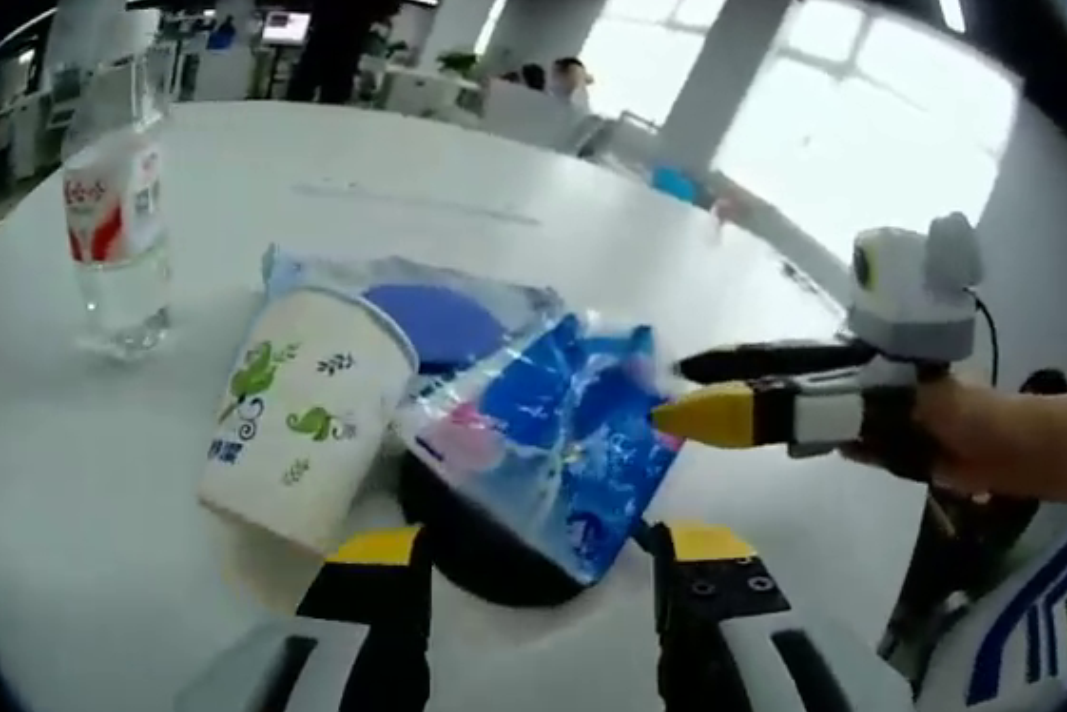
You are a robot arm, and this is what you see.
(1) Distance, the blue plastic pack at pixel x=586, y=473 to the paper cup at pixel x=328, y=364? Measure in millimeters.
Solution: ~110 millimeters
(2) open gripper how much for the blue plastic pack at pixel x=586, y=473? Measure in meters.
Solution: I'd put it at 0.103 meters.
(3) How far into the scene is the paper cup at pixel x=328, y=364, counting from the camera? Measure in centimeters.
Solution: Close to 11.5 centimeters.
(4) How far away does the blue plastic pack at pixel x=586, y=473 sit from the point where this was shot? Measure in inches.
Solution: Looks like 6.5 inches.
